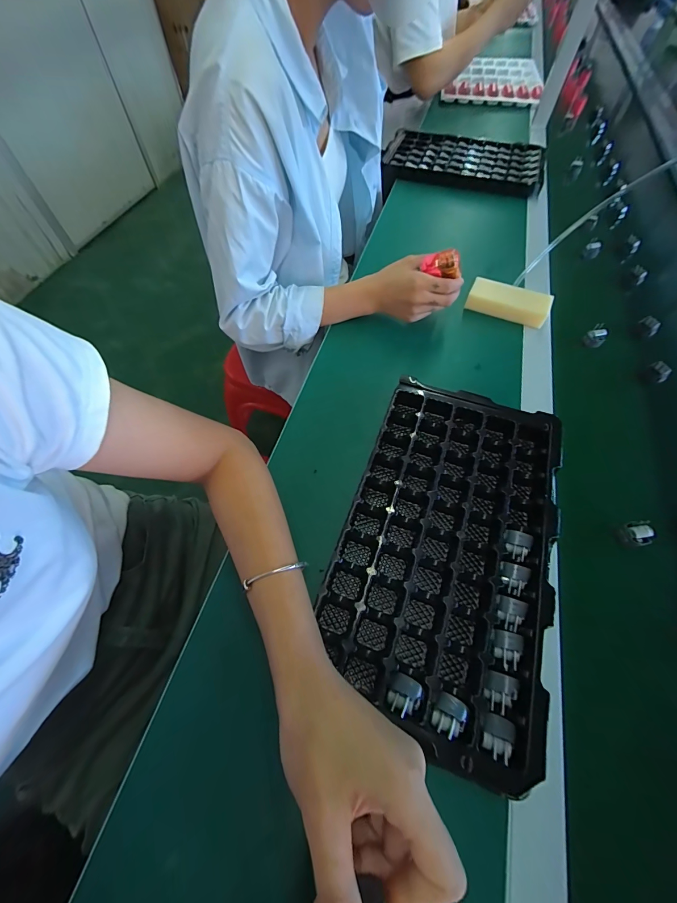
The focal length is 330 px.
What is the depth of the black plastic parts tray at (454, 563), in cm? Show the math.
Endpoints: (451, 392), (433, 765)
True size ≈ 39.2 cm
Apparent size = √((451 - 433)² + (765 - 392)²) = 373 px
Depth = focal length · true size / apparent size = 330 · 39.2 / 373 = 34.7 cm
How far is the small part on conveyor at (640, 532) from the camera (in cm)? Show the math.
Endpoints: (624, 533), (656, 533)
True size ≈ 3.4 cm
Apparent size = 656 - 624 = 32 px
Depth = focal length · true size / apparent size = 330 · 3.4 / 32 = 35.1 cm
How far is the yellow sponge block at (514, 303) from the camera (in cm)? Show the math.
Endpoints: (469, 292), (550, 314)
True size ≈ 13.5 cm
Apparent size = √((550 - 469)² + (314 - 292)²) = 84 px
Depth = focal length · true size / apparent size = 330 · 13.5 / 84 = 53.0 cm
